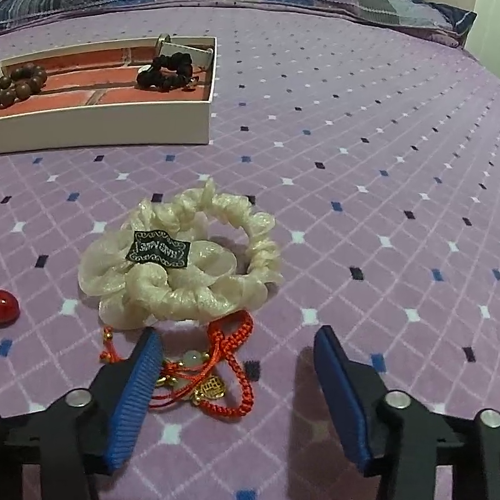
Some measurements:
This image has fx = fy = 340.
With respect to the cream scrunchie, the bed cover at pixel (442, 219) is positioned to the right in the frame.
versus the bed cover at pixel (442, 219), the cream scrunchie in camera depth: closer
